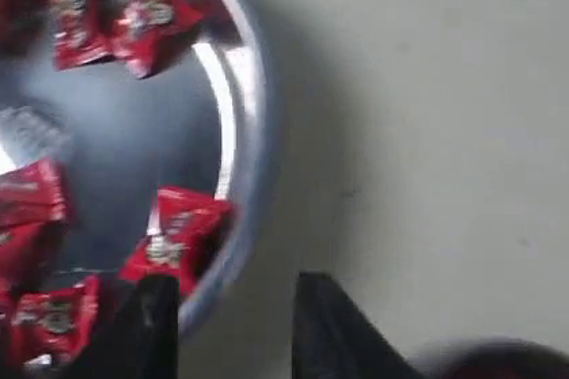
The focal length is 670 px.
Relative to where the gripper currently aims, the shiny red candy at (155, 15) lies 3.6 cm left and 2.1 cm up.
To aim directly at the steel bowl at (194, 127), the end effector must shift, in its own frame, down.
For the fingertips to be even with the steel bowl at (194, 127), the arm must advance 17.5 cm.
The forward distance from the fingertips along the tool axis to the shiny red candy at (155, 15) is 19.7 cm.
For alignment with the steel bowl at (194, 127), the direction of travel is left.
